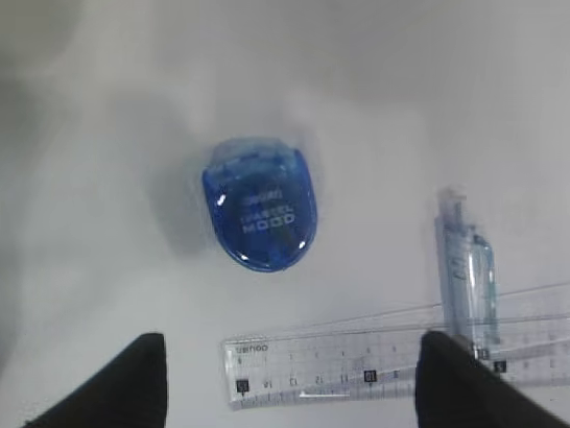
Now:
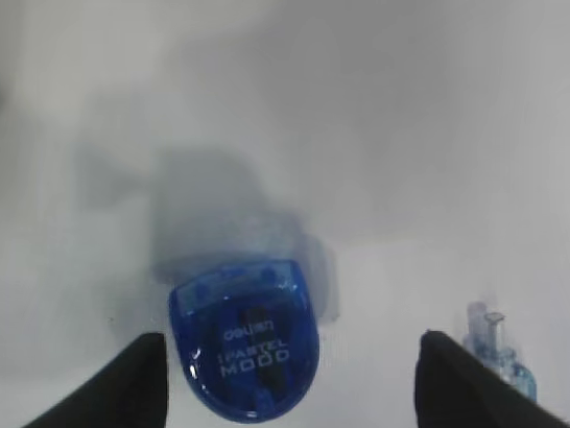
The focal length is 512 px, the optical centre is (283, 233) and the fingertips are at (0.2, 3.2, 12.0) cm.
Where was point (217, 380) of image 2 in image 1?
[240, 237]
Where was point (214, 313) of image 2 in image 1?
[236, 185]
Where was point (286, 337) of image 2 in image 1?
[292, 204]
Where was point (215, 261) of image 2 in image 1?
[236, 147]
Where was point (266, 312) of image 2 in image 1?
[276, 184]
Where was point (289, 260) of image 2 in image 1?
[293, 149]
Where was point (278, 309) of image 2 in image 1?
[285, 183]
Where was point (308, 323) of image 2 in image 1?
[309, 195]
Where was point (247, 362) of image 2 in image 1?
[262, 223]
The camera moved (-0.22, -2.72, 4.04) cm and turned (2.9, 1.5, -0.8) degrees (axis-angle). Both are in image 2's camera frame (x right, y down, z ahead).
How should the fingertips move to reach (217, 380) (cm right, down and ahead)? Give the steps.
Same point in image 1: (240, 237)
Lens distortion: small
Without the rotation = (240, 237) rotated by (-2.9, -1.5, 0.8) degrees = (226, 262)
Parallax in y = 262 − 380 = -118 px
Pixels from centre = 262 − 233 = 29 px
Depth = (focal length × move down − pixels from centre × move ahead) / parallax = (512 × (-2.72) − 29 × 4.04) / (-118) = (-1392.64 − 117.16) / (-118) = -1509.8 / (-118) = 12.8 cm
Right of the camera = (x − centre x) × depth / focal length = (217 − 283) × 12.8 / 512 = -1.7 cm
Down from the camera = (y − centre y) × depth / focal length = (380 − 233) × 12.8 / 512 = 3.7 cm
Offset = (right, down, depth) − fingertips = (-1.7, 3.7, 12.8) − (0.2, 3.2, 12.0) = (-1.9, 0.5, 0.8) cm
Between the fingers? maybe
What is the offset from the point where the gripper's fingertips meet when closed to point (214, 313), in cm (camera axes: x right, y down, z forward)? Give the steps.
Same point in image 1: (236, 185)
Lens distortion: small
Without the rotation = (236, 185) rotated by (-2.9, -1.5, 0.8) degrees = (223, 210)
Parallax in y = 210 − 313 = -103 px
Pixels from centre = 210 − 233 = -23 px
Depth = (focal length × move down − pixels from centre × move ahead) / parallax = (512 × (-2.72) − (-23) × 4.04) / (-103) = (-1392.64 − (-92.92)) / (-103) = -1299.72 / (-103) = 12.6 cm
Right of the camera = (x − centre x) × depth / focal length = (214 − 283) × 12.6 / 512 = -1.7 cm
Down from the camera = (y − centre y) × depth / focal length = (313 − 233) × 12.6 / 512 = 2.0 cm
Offset = (right, down, depth) − fingertips = (-1.7, 2.0, 12.6) − (0.2, 3.2, 12.0) = (-1.9, -1.2, 0.6) cm
Between the fingers? maybe
